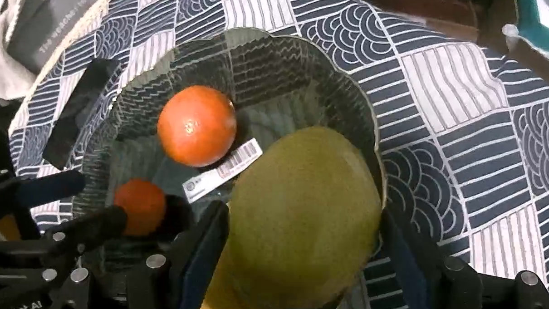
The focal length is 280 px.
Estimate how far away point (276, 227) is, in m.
0.09
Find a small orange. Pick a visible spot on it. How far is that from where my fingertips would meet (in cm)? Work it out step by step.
Where the fingertips would meet: at (305, 213), depth: about 12.9 cm
Small orange: at (198, 122), depth: about 18.4 cm
Forward = object depth - fingertip depth = 18.4 - 12.9 = 5.5 cm
Right of the fingertips: about -7.4 cm
Down from the fingertips: about -4.6 cm
Total distance = sqrt(forward^2 + right^2 + down^2) = sqrt(5.5^2 + (-7.4)^2 + (-4.6)^2) = 10.3 cm
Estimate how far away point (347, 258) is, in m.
0.09
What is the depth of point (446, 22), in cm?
50.9
